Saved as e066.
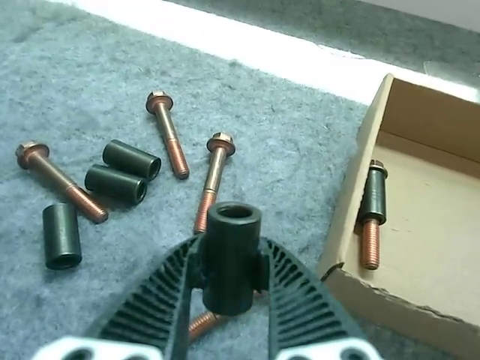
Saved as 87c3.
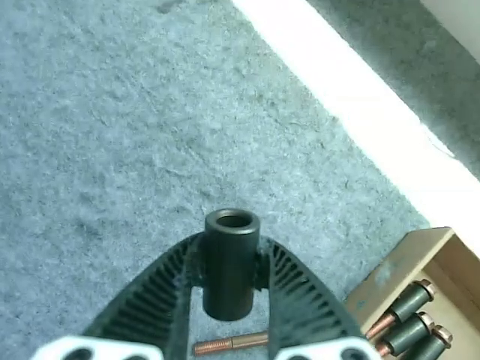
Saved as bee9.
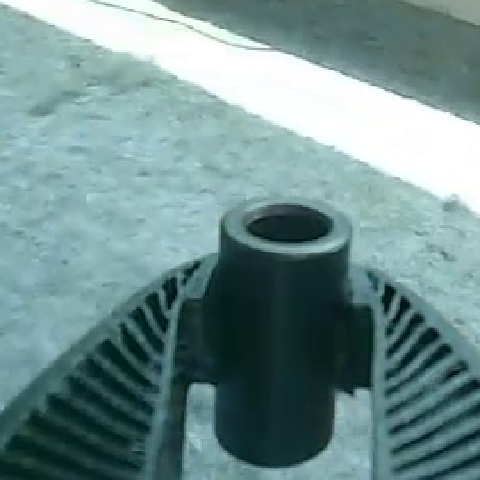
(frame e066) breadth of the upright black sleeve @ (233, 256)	22 millimeters
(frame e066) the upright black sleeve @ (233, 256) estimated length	40 millimeters
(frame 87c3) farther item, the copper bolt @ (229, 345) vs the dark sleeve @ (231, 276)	the copper bolt
